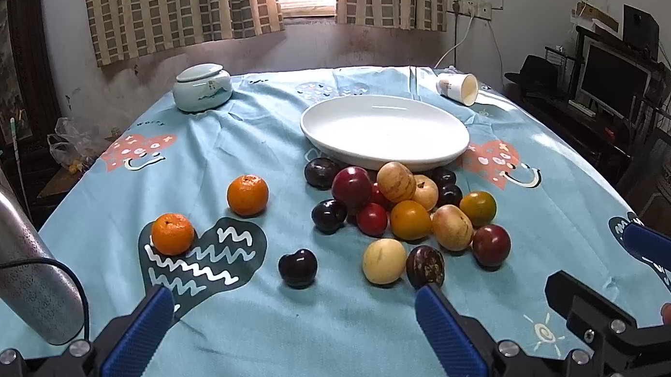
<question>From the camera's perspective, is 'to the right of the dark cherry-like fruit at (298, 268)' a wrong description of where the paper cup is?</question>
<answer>no</answer>
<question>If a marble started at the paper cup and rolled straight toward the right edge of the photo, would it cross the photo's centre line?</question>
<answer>no</answer>
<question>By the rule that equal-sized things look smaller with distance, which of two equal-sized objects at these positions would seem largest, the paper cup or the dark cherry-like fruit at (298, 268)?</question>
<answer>the dark cherry-like fruit</answer>
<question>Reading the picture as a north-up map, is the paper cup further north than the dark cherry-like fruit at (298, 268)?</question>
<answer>yes</answer>
